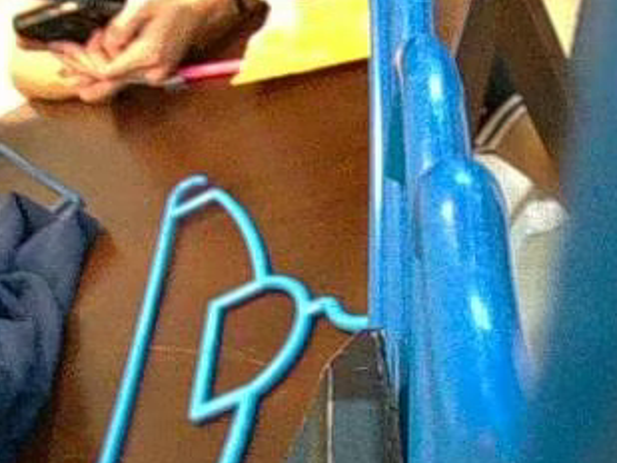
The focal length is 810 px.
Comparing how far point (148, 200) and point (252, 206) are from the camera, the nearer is point (252, 206).
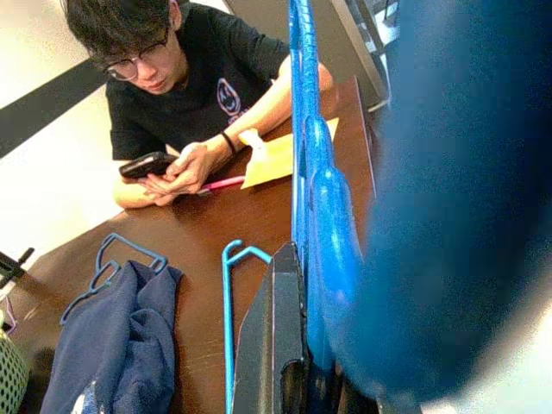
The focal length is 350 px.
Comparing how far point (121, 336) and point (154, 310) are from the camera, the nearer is point (121, 336).
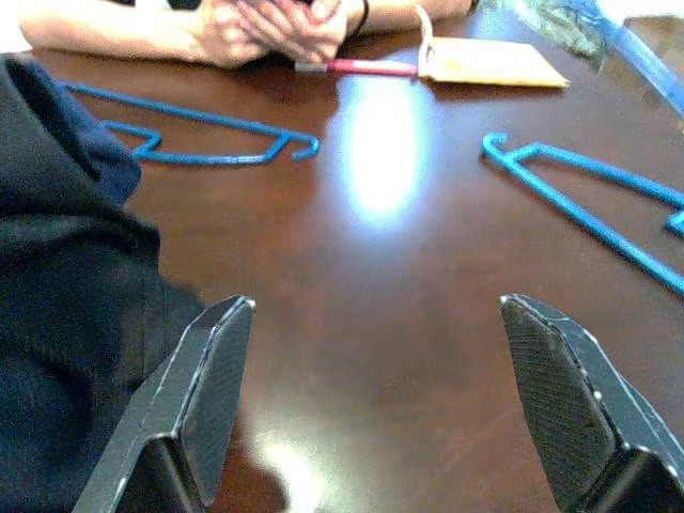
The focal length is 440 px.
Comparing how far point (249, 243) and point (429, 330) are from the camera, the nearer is point (429, 330).
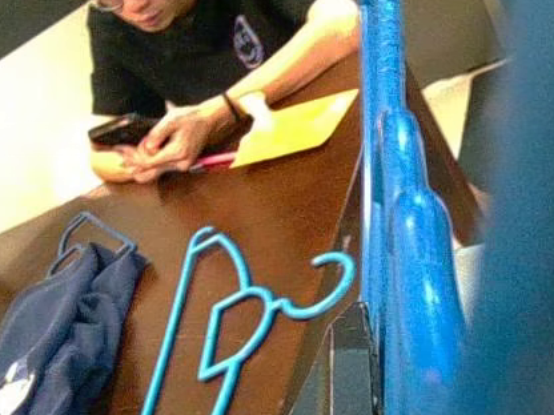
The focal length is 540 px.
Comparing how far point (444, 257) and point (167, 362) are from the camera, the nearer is point (444, 257).
